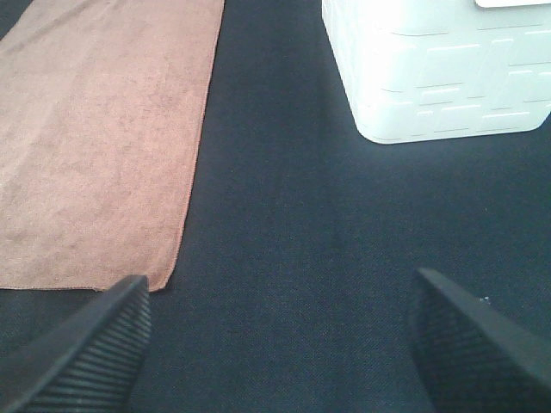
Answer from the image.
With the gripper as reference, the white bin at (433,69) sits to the right.
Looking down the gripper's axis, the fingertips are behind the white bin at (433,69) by 25.0cm.
